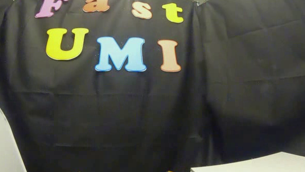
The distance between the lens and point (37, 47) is 3.3 feet.
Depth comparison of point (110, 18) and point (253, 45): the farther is point (110, 18).
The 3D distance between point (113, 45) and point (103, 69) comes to 0.7 feet.
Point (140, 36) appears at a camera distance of 4.2 feet.
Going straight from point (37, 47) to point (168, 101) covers 3.6 feet.
